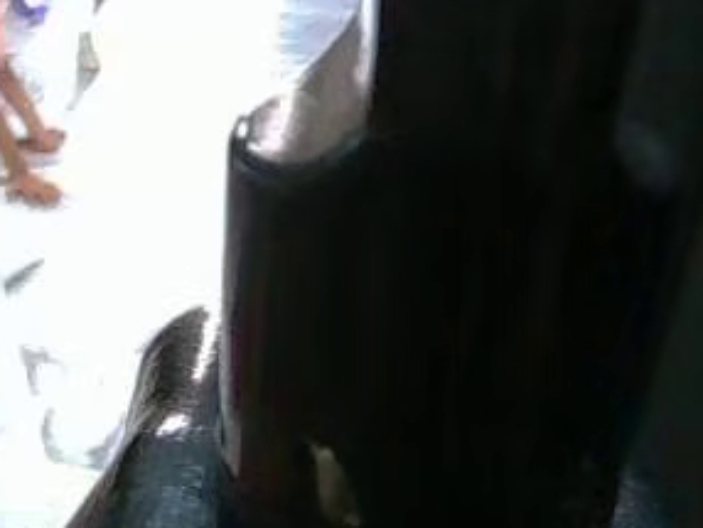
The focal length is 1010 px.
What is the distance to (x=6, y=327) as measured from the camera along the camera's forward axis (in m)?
1.394

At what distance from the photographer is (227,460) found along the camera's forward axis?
2.31 inches

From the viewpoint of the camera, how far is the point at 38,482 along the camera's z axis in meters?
1.143

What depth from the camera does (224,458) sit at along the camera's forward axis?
0.194 ft

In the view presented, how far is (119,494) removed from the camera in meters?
0.066
